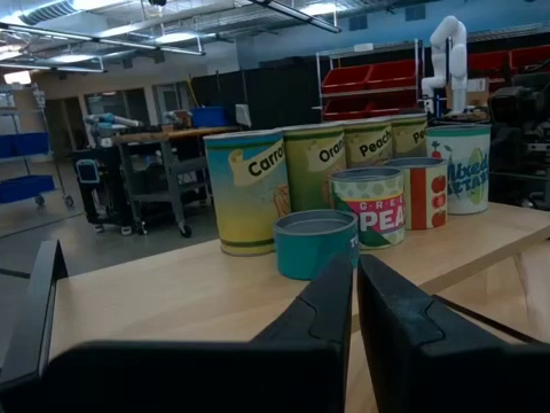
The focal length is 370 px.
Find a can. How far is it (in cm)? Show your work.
Position in the image: (246, 158)
Edges: (242, 132), (259, 254)
Size in pixels = sqrt((259 - 242)^2 + (254 - 132)^2) = 123 px
Actual size: about 9.8 cm
Depth = focal length * actual size / size in pixels = 370 * 9.8 / 123 = 29.5 cm
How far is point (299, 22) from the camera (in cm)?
489.3
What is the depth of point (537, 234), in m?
0.31
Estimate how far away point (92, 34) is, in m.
4.51
